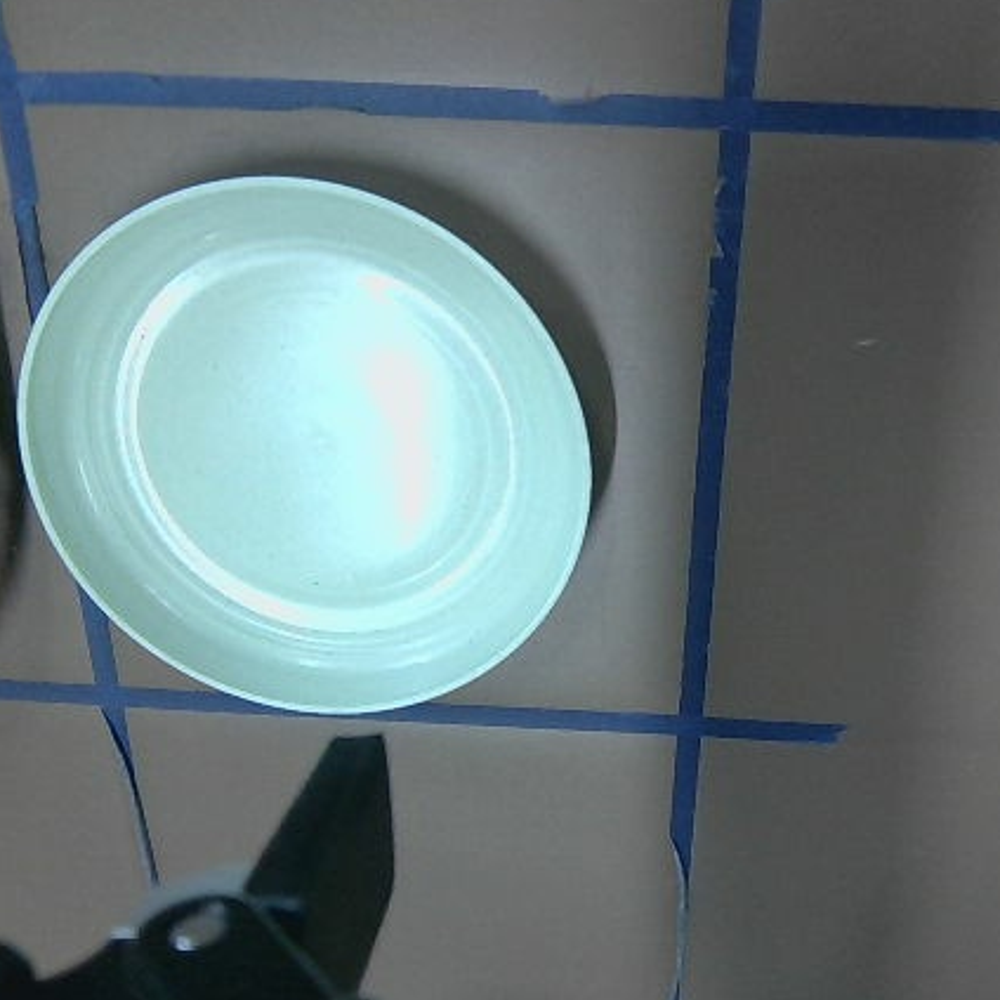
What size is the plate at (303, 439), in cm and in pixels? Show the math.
True size ~ 19.3 cm
Edges: (97, 237), (510, 651)
Size in pixels = sqrt((510 - 97)**2 + (651 - 237)**2) = 585 px
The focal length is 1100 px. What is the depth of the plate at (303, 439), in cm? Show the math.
Depth = focal length * true size / size in pixels = 1100 * 19.3 / 585 = 36.3 cm
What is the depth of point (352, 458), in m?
0.396
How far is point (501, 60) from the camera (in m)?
0.347
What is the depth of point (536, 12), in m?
0.341
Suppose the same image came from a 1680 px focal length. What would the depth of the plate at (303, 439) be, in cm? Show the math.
Depth = focal length * true size / size in pixels = 1680 * 19.3 / 585 = 55.4 cm
